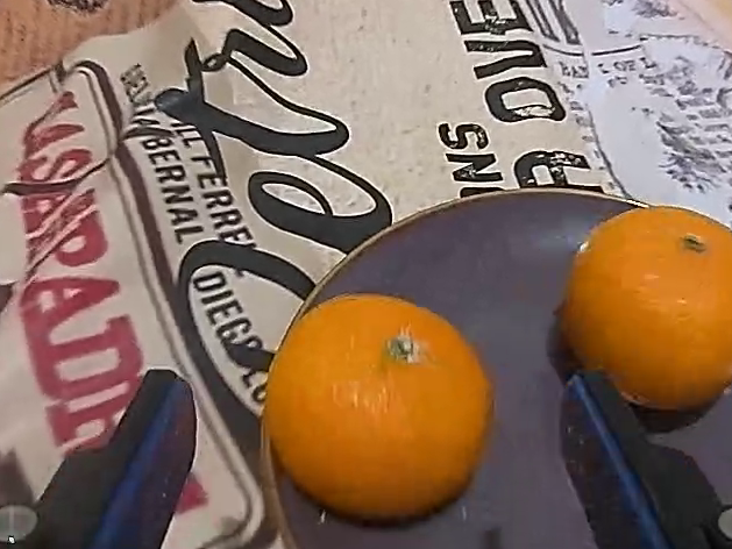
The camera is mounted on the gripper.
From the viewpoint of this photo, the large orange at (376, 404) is 0.175 metres away.
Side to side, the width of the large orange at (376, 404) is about 0.060 metres.
